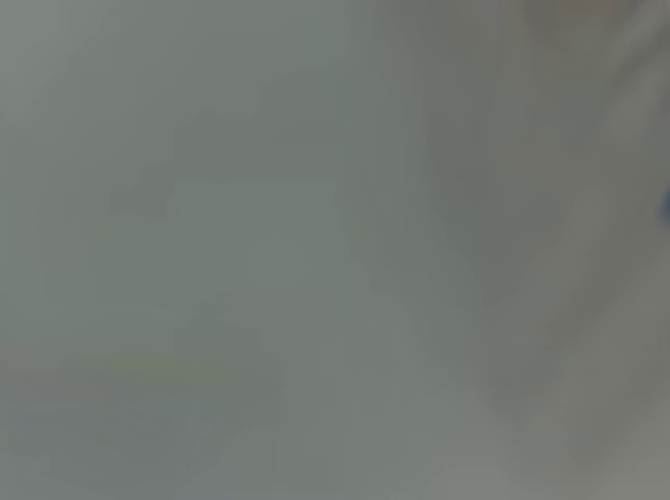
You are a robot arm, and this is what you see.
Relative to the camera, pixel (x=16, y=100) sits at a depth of 53 cm.
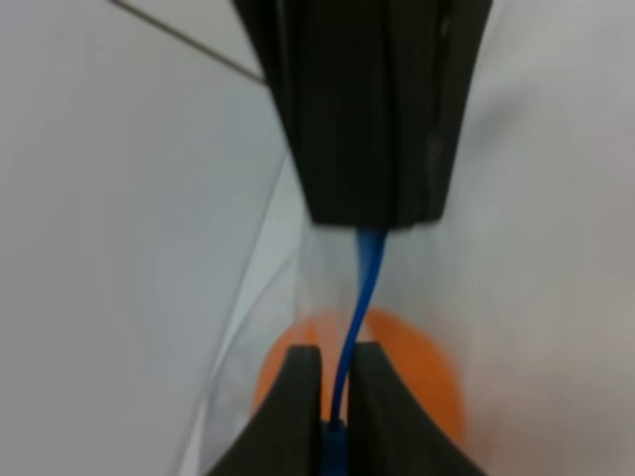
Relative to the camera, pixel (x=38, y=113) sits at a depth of 54 cm.
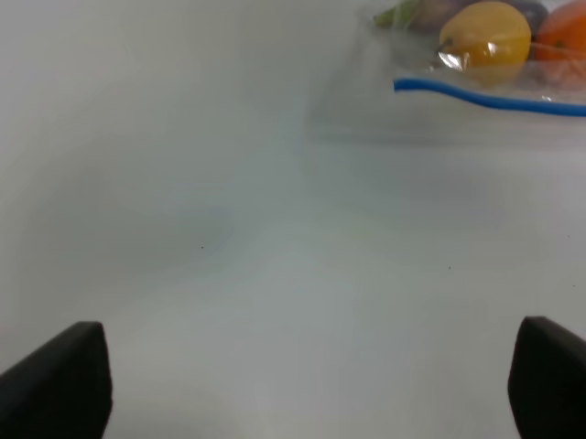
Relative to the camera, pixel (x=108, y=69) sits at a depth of 55 cm.
